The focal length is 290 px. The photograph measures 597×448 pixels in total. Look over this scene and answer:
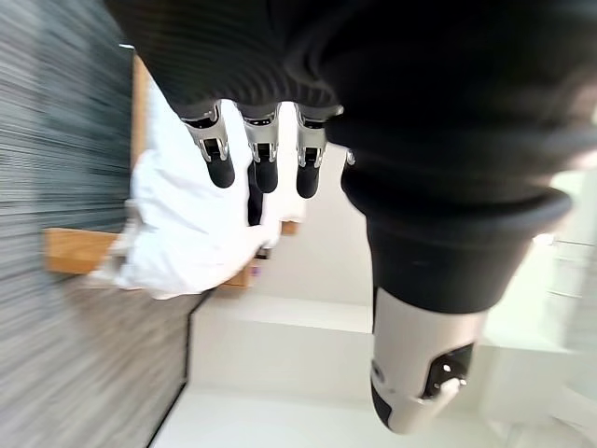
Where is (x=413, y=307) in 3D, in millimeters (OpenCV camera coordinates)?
(26, 16, 69)

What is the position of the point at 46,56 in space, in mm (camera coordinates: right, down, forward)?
(-608, -433, 678)

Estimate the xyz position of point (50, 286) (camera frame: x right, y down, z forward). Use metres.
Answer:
(-0.679, 0.121, 0.782)

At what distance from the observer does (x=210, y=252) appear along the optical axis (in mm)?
758

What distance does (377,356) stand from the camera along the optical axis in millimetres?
85

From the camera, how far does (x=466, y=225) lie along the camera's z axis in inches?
2.21

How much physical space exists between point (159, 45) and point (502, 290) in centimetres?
10.2

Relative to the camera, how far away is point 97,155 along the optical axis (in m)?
0.899

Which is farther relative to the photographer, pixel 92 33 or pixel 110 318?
pixel 110 318

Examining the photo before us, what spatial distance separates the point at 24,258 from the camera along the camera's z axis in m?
0.697

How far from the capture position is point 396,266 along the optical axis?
0.068m

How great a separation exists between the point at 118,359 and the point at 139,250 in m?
0.638

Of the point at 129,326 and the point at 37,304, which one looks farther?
the point at 129,326

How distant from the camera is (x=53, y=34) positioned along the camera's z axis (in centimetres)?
68.3

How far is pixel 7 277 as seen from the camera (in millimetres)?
660

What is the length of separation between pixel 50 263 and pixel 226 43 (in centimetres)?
97.2

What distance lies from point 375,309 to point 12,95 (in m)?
0.901

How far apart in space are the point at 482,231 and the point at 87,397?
50.41 inches

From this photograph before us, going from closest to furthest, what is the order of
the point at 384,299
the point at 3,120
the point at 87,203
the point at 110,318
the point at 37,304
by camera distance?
the point at 384,299 < the point at 3,120 < the point at 37,304 < the point at 87,203 < the point at 110,318

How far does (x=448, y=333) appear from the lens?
0.226ft

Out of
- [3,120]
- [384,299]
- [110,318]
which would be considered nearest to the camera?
[384,299]

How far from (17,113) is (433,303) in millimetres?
917
